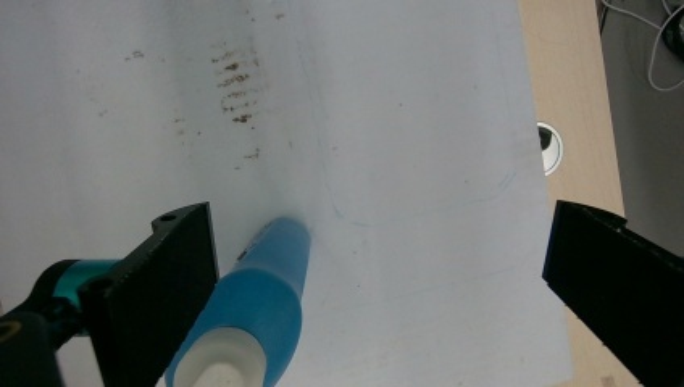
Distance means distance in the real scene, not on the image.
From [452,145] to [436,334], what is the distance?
0.590ft

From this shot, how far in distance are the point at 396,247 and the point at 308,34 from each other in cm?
20.7

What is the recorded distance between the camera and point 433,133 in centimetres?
32.2

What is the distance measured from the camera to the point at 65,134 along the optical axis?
0.985 feet

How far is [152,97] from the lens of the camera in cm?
30.3

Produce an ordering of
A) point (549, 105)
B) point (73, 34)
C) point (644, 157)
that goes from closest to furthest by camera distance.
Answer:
point (73, 34) → point (549, 105) → point (644, 157)

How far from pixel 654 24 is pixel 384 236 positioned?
1.234 meters

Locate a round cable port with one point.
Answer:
(552,147)

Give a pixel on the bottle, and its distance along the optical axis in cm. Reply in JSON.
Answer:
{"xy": [249, 315], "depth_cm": 14.5}

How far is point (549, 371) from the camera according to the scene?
1.135ft

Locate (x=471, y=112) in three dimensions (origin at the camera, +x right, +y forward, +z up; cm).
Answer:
(12.0, 32.3, 7.5)

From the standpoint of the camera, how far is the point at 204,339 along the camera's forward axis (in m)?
0.130

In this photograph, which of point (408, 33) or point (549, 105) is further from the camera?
point (549, 105)

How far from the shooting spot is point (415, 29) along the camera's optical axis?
0.315 meters

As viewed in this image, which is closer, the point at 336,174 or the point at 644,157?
the point at 336,174

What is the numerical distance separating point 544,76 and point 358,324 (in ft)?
0.996

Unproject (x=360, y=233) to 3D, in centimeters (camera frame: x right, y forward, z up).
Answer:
(1.8, 32.3, -3.7)

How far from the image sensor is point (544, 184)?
33.2 centimetres

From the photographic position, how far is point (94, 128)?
0.989 ft
